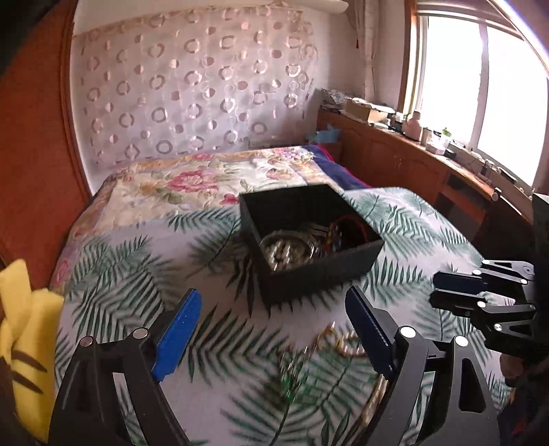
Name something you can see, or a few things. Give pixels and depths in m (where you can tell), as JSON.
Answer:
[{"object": "black open box", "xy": [319, 270], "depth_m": 0.187}, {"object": "wooden sideboard", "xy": [411, 164], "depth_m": 1.173}, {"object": "yellow soft toy", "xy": [23, 347]}, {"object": "floral quilt", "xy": [206, 178], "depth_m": 1.039}]

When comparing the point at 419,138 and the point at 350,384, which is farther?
the point at 419,138

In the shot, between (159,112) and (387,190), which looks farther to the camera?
(159,112)

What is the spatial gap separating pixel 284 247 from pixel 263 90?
1.982 meters

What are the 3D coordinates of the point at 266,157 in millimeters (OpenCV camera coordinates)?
(-49, -478, 1273)

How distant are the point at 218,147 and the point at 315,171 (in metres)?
1.184

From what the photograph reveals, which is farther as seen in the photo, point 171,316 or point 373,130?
point 373,130

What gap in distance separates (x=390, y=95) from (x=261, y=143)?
142.1cm

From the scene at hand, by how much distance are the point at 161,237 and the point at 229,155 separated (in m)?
1.144

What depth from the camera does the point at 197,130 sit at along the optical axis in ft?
5.630

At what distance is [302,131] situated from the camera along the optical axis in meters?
2.058

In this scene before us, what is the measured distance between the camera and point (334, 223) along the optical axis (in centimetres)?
25.2

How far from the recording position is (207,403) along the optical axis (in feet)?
0.405

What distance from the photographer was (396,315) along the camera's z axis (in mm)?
194

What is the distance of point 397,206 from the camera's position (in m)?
0.370

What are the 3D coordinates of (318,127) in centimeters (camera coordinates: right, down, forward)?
(48.4, -114.4, 205.0)

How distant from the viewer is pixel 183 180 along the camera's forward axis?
3.310 ft

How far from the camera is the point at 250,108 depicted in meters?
1.755
